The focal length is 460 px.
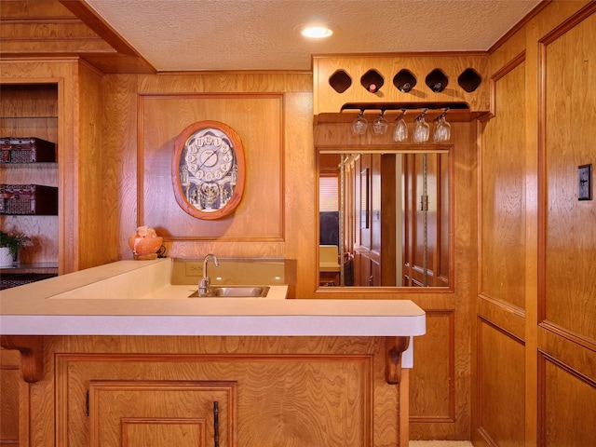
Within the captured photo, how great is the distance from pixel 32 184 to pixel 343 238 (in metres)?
1.90

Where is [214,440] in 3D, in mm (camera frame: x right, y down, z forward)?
(-278, 722, 1524)

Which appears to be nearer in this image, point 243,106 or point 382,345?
point 382,345

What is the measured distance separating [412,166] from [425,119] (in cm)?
31

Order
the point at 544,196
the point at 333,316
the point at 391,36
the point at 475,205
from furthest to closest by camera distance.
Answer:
the point at 475,205, the point at 391,36, the point at 544,196, the point at 333,316

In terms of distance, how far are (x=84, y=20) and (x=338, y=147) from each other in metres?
1.54

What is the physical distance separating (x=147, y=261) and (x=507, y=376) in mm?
2089

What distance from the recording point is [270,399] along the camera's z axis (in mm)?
1529

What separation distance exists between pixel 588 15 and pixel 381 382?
151 cm

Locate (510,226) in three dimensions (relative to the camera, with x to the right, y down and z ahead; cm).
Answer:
(107, 2, 231)

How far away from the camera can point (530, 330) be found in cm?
207

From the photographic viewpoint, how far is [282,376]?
1.53 m

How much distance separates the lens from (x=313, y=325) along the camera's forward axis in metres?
1.38

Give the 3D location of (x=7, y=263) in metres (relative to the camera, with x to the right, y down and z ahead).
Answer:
(-1.72, 0.23, 2.71)

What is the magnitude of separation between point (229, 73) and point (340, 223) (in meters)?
1.19

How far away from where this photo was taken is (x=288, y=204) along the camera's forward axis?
2.94m

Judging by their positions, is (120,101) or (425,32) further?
(120,101)

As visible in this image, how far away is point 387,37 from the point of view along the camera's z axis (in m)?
2.35

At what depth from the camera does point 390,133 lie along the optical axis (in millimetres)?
2893

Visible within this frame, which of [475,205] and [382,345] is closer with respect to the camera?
[382,345]

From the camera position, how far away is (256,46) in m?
2.48

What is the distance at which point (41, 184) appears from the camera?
112 inches

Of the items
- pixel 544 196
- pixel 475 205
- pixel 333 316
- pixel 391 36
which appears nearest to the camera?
pixel 333 316
